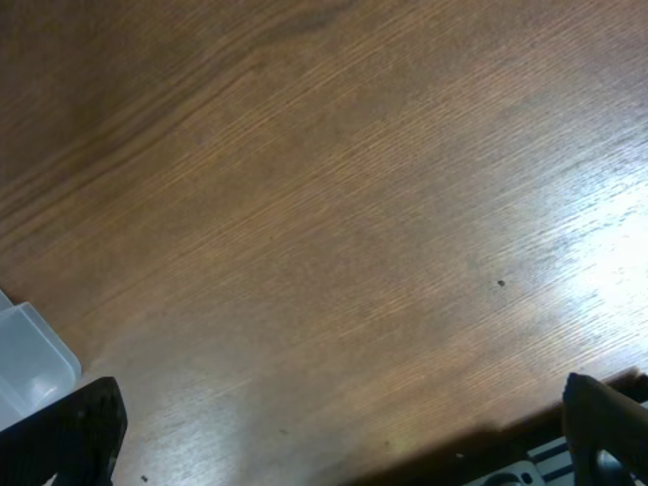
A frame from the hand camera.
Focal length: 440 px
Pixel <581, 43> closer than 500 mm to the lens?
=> yep
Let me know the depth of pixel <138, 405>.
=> 35.2 cm, roughly.
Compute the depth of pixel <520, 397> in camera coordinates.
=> I'd say 32.3 cm.
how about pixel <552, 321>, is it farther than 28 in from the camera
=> nope
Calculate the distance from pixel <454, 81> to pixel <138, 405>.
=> ~33.4 cm
